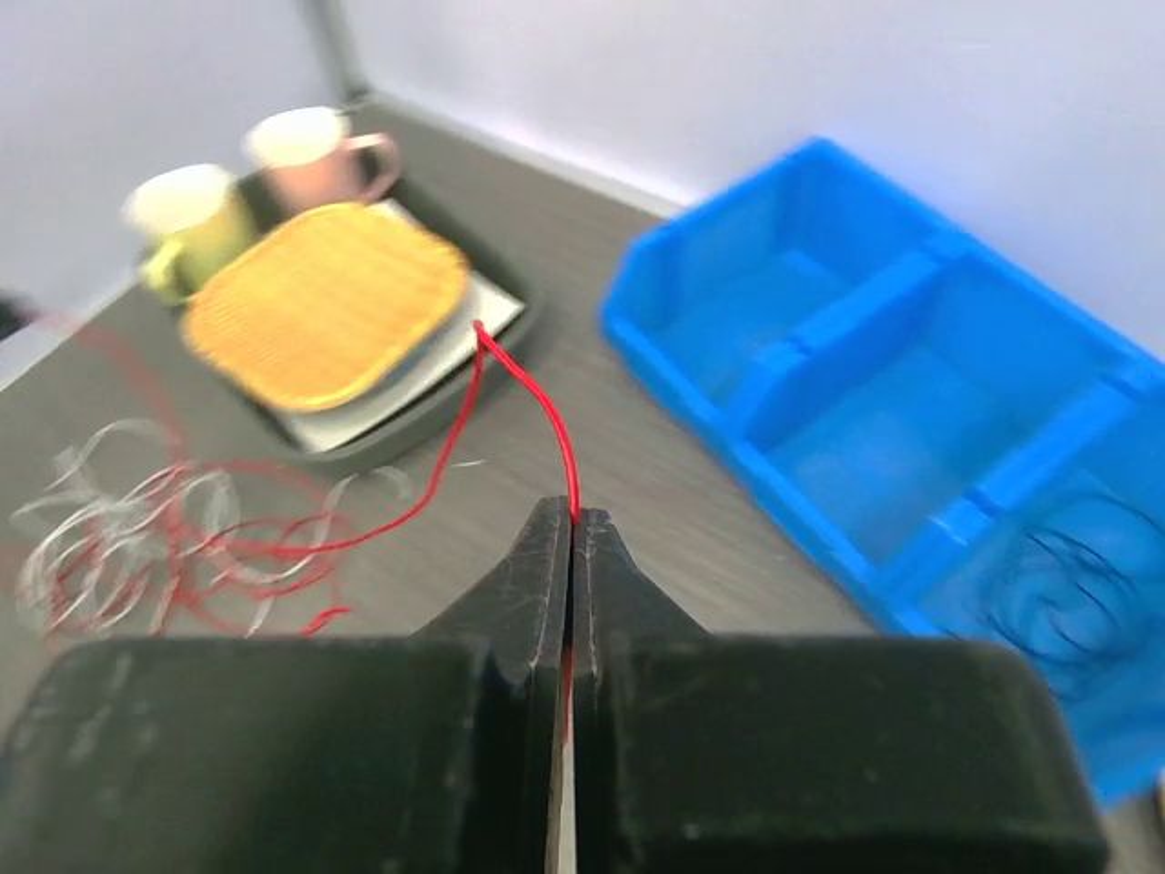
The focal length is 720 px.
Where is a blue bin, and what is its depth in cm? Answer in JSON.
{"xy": [912, 401], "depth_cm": 58.1}
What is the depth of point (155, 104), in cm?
72.0
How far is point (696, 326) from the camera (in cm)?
63.4
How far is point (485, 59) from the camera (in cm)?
74.8
